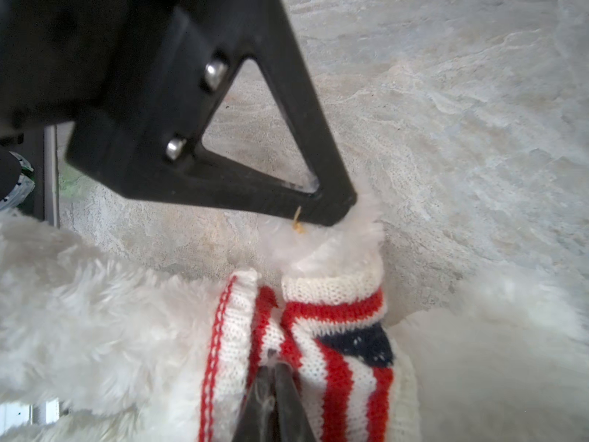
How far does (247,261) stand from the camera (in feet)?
0.67

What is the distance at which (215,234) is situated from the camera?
0.694ft

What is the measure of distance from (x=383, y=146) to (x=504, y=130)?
13.0 centimetres

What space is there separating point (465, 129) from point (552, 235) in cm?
12.1

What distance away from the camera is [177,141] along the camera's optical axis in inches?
2.58

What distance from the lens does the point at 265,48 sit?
0.205 ft

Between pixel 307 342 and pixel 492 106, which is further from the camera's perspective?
pixel 492 106

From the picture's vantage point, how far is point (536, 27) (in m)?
0.39

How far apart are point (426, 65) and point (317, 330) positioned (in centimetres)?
35.7

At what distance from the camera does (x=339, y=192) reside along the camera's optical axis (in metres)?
0.09

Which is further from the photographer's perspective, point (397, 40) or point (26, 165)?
point (397, 40)

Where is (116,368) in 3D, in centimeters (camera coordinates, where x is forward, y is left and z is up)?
(8.8, 7.0, -5.5)

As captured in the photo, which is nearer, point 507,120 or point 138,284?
point 138,284

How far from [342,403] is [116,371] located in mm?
88

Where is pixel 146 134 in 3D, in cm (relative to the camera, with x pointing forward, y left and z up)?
(6.1, 3.8, 2.1)

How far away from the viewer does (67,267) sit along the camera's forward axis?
0.09 meters

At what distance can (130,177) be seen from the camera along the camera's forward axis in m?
0.06
